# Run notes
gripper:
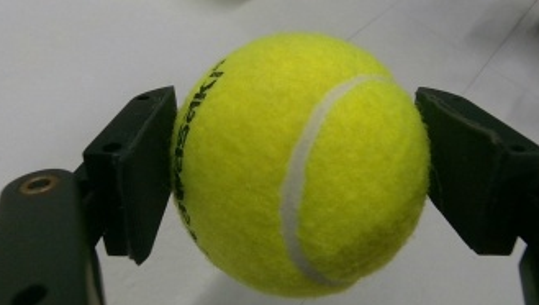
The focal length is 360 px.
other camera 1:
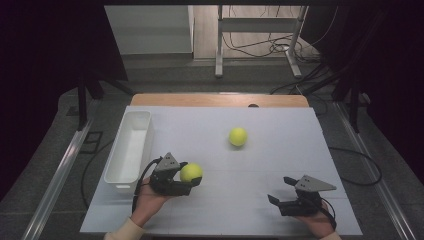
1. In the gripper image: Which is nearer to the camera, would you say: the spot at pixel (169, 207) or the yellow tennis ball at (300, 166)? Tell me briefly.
The yellow tennis ball at (300, 166) is closer.
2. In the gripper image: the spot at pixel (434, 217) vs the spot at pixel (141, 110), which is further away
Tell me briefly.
My answer is the spot at pixel (434, 217).
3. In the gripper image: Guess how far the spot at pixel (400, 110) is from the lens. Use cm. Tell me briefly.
Approximately 6.9 cm.
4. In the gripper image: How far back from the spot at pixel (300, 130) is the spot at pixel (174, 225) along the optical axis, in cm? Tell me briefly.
11.6 cm farther.
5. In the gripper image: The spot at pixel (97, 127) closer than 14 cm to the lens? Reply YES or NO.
NO
